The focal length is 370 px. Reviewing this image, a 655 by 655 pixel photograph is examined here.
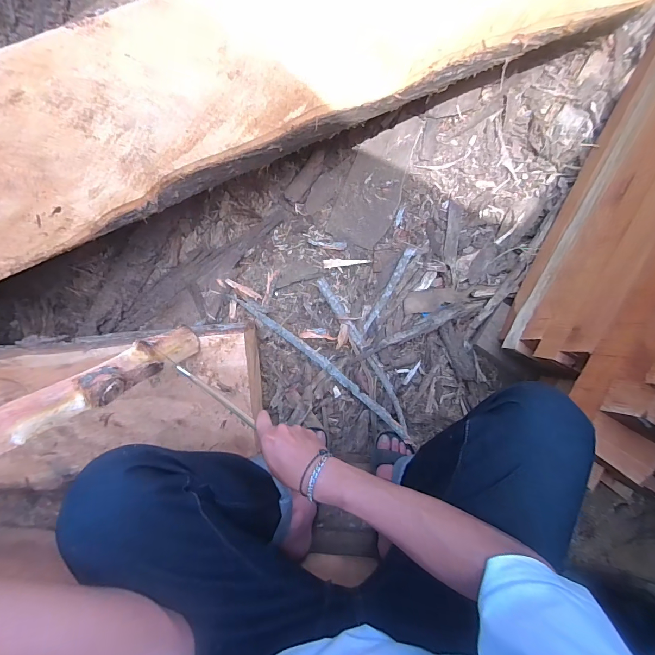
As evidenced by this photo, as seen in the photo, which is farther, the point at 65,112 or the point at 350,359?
the point at 350,359

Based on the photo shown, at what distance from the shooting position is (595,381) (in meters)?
0.496

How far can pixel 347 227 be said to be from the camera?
0.922 m

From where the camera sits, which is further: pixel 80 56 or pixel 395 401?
pixel 395 401

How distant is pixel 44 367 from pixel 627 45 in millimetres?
1521

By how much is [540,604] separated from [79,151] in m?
0.843

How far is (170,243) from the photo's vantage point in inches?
35.93

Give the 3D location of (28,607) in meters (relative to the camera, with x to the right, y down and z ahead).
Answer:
(-0.235, 0.220, 0.287)

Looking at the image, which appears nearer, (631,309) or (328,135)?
(631,309)

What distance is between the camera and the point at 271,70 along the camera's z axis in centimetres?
63.6

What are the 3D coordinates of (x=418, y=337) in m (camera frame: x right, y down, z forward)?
(0.227, 0.025, 0.910)

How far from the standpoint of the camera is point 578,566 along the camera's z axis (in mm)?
934

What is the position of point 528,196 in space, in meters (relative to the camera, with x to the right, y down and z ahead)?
(0.509, -0.333, 0.926)

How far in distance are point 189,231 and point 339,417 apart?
0.600 metres

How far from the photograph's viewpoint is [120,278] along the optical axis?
0.889 metres

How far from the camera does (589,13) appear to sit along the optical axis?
75.1cm

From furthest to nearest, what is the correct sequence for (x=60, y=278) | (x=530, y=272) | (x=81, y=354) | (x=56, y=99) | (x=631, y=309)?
(x=60, y=278), (x=530, y=272), (x=81, y=354), (x=56, y=99), (x=631, y=309)

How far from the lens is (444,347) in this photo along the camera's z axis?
0.893m

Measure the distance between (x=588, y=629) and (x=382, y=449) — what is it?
0.523 metres

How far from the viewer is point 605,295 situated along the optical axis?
1.875 feet

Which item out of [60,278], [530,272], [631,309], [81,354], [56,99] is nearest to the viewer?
[631,309]

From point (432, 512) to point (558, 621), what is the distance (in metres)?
0.134

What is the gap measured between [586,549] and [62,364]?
1.281 m
